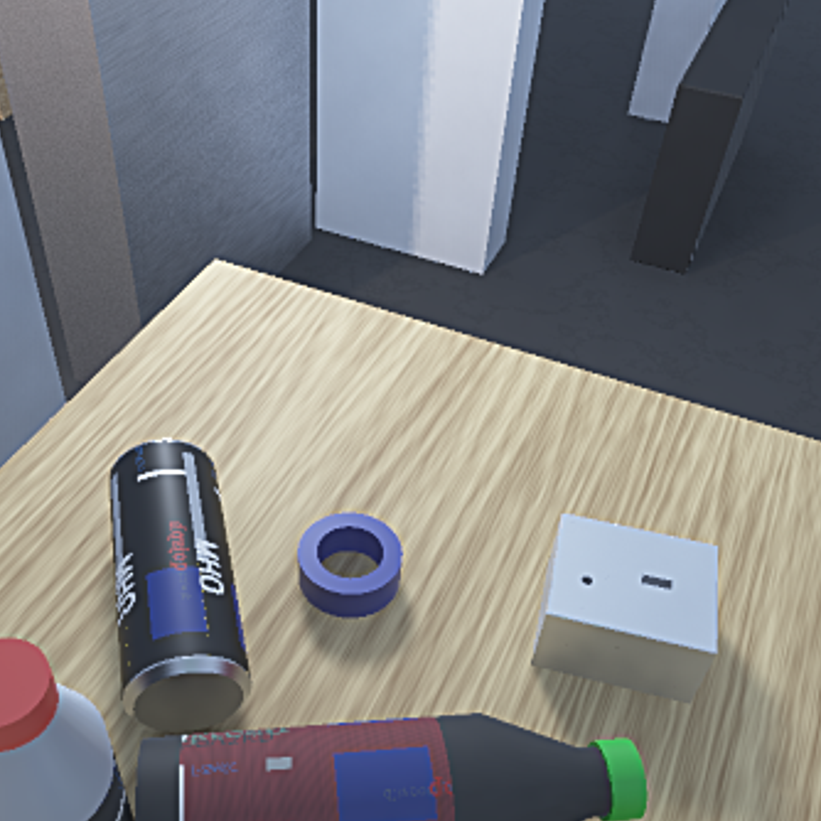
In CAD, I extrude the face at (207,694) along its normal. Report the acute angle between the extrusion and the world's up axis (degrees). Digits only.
90
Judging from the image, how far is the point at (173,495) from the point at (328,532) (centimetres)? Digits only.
7.9
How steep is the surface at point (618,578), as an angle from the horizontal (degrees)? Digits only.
0
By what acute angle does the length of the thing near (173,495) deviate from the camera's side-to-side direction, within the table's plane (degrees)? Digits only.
75
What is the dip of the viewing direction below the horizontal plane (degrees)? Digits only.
42
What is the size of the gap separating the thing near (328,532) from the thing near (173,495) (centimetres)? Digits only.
3.2
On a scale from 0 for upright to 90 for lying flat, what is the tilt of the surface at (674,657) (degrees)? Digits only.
1
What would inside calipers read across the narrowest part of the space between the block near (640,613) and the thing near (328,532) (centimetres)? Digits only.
6.8
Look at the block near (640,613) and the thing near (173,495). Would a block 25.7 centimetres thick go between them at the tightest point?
nope
